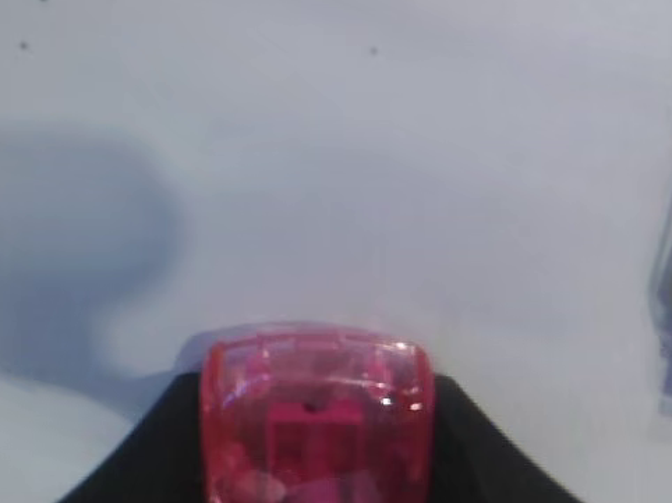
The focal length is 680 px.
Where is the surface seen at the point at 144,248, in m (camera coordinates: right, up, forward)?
(-0.031, 0.000, 0.111)

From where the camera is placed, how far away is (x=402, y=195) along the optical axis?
109 millimetres

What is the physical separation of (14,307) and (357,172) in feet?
0.20

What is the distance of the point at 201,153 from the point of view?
10.6cm

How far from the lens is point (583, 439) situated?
0.402 feet

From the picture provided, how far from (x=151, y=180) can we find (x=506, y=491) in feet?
0.22

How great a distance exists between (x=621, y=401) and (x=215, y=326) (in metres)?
0.07

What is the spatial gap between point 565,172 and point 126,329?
76mm

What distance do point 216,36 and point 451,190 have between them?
43 mm

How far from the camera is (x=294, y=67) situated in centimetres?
10.3

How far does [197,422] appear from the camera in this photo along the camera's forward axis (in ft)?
0.33

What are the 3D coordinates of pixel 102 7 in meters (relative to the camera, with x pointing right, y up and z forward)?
(-0.034, 0.036, 0.100)

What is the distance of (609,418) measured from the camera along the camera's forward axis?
4.78 inches

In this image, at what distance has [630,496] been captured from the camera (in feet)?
0.41

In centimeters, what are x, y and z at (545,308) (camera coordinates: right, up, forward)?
(3.4, -0.9, 11.5)

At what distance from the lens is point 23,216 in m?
0.11

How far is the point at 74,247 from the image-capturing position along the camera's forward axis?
11.0 cm
